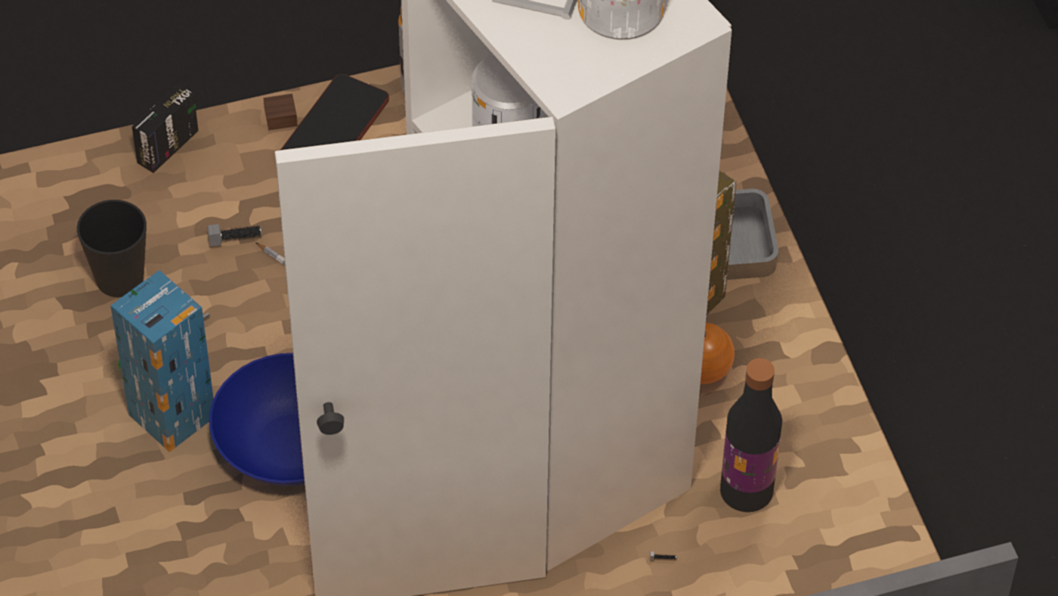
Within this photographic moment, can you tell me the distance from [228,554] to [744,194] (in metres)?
0.77

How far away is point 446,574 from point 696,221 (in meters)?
0.54

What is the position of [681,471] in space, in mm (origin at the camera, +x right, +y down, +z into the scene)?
(168, 192, 3448)

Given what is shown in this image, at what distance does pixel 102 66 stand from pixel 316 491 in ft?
6.33

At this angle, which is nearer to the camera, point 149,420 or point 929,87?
point 149,420

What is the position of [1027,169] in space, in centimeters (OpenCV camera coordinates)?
(77.9, -20.0, 487.7)

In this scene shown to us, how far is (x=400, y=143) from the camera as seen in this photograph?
2.79 m

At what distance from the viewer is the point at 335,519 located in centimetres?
325.5

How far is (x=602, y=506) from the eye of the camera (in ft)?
11.14

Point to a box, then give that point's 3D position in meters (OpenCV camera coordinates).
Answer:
(163, 359), at (-0.397, 0.067, 3.385)

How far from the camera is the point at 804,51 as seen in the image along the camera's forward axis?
16.474 ft

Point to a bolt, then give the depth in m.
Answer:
(226,234), 3.681 m

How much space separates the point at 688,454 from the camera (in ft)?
11.25

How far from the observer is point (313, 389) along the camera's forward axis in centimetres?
306.4

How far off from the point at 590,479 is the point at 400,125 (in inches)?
25.95

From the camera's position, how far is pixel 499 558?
11.059 feet

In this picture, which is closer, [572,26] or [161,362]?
[572,26]

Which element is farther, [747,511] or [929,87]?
[929,87]

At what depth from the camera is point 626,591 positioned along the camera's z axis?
341.0cm
